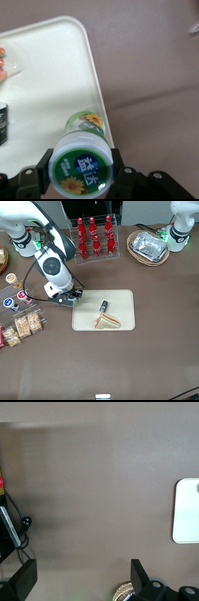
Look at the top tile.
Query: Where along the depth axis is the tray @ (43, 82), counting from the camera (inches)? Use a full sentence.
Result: The tray @ (43, 82) appears at a camera distance of 10.7 in.
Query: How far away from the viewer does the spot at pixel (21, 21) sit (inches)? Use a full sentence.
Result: The distance between the lens and the spot at pixel (21, 21) is 9.9 in.
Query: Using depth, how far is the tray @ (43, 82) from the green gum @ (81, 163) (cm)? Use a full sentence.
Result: Between the tray @ (43, 82) and the green gum @ (81, 163), the distance is 18.8 cm.
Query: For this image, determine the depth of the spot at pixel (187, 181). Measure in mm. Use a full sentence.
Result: The camera sees the spot at pixel (187, 181) at a depth of 320 mm.
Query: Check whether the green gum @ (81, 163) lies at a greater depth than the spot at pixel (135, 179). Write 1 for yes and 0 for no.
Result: 1
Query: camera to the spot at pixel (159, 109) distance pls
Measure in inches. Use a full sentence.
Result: Seen from the camera, the spot at pixel (159, 109) lies at a depth of 11.3 in.
